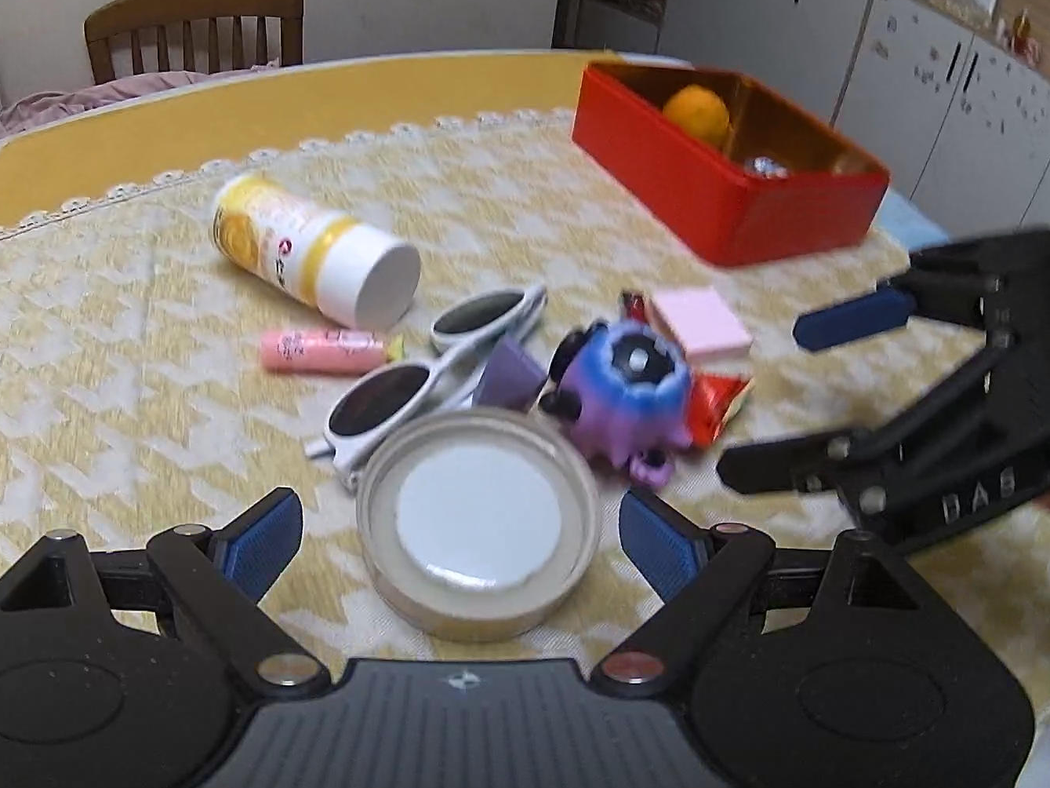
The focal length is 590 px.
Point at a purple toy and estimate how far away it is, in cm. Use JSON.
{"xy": [617, 397], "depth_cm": 19.1}
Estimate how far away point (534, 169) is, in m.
0.39
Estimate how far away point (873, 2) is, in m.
1.39
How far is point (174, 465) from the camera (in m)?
0.20
